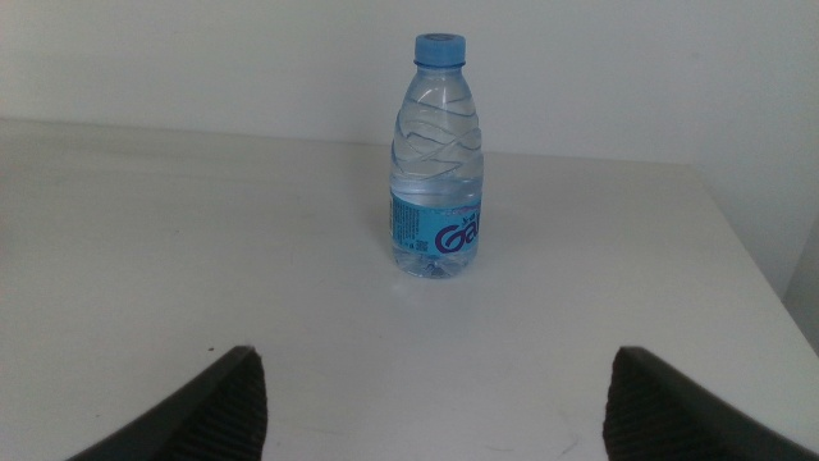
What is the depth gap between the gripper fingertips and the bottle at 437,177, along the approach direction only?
Approximately 27.0 cm.
